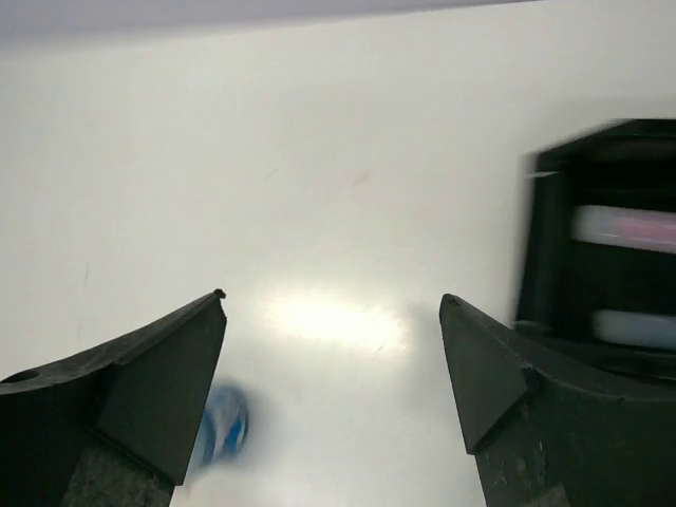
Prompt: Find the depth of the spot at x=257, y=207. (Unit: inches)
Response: That's 14.1 inches.

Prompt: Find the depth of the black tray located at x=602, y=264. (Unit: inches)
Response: That's 10.2 inches.

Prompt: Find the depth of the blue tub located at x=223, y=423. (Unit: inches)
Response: That's 11.7 inches.

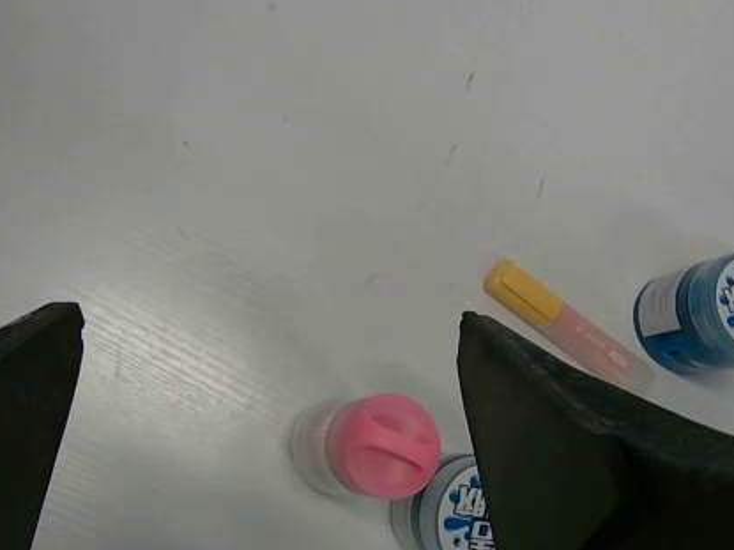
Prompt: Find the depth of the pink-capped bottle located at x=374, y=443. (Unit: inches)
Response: That's 10.7 inches.

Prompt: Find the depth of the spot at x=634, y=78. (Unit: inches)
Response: That's 20.1 inches.

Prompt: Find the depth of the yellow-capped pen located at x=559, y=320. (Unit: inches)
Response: That's 17.1 inches.

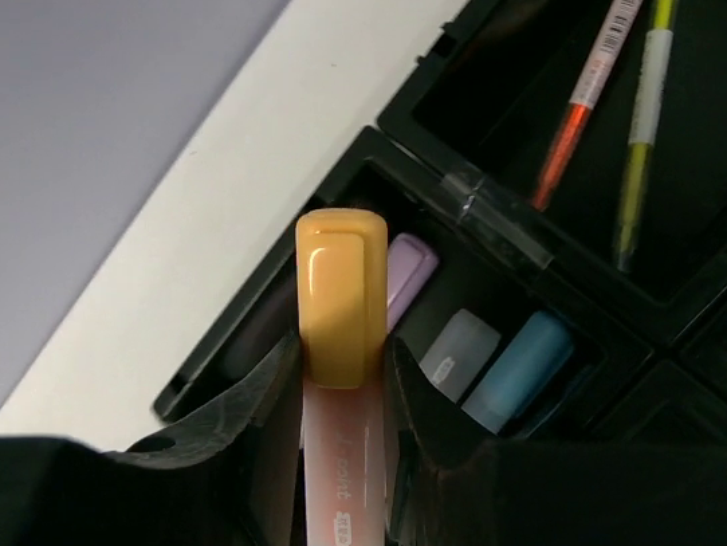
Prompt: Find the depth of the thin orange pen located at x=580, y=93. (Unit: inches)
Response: That's 8.6 inches.

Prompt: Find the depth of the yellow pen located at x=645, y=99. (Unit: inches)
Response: That's 8.5 inches.

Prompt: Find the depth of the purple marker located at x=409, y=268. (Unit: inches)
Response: That's 9.3 inches.

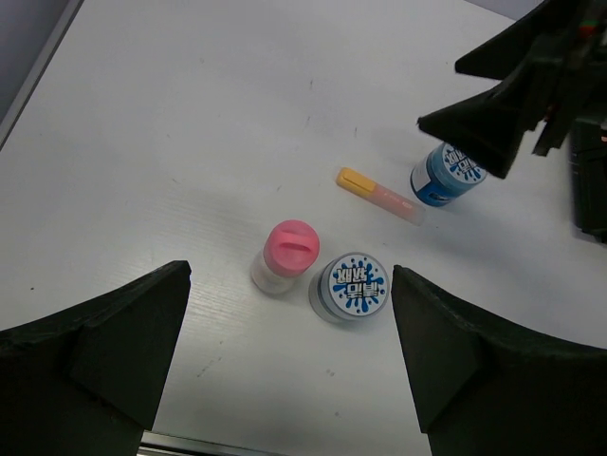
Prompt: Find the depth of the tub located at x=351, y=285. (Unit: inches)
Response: That's 13.7 inches.

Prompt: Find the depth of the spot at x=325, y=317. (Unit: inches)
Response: That's 15.4 inches.

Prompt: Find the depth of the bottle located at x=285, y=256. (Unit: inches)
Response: That's 11.3 inches.

